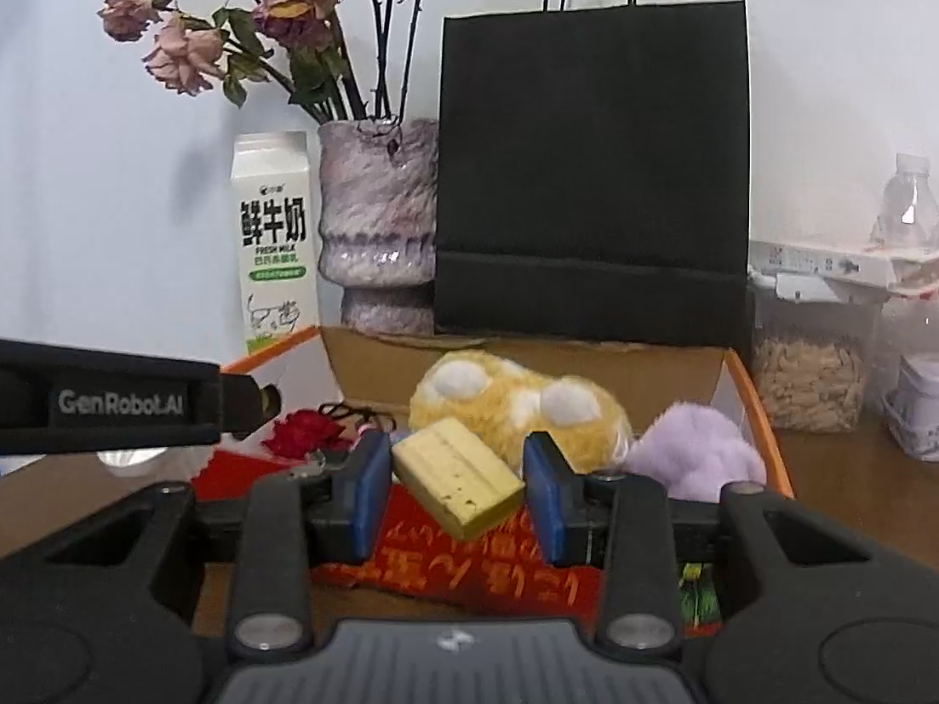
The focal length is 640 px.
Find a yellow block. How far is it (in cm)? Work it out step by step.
Location: (457, 479)
Edges: (423, 507), (487, 447)
Size in pixels = sqrt((487 - 423)^2 + (507 - 447)^2) = 88 px
Physical size ≈ 2.0 cm
Distance from the camera = focal length * physical size / size in pixels = 640 * 2.0 / 88 = 14.5 cm
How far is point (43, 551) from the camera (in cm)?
6.4
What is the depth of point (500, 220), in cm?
50.5
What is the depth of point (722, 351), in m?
0.424
